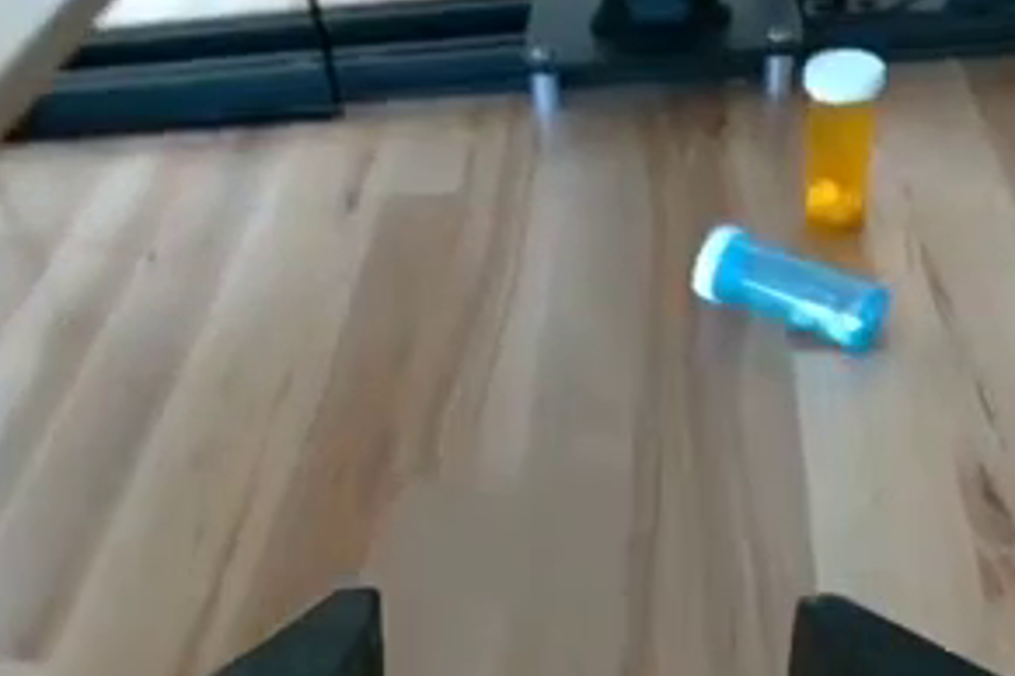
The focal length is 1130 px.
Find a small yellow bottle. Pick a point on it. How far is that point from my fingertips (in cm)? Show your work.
Where the fingertips would meet: at (611, 649), depth ≈ 11.0 cm
Small yellow bottle: at (842, 78), depth ≈ 39.2 cm
Forward = object depth − fingertip depth = 39.2 − 11.0 = 28.2 cm
Right of the fingertips ≈ 10.7 cm
Down from the fingertips ≈ -14.9 cm
Distance = √(forward² + right² + down²) = √(28.2² + 10.7² + (-14.9)²) = 33.6 cm
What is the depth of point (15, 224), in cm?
52.2
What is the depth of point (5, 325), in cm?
46.3
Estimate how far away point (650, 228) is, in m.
0.450
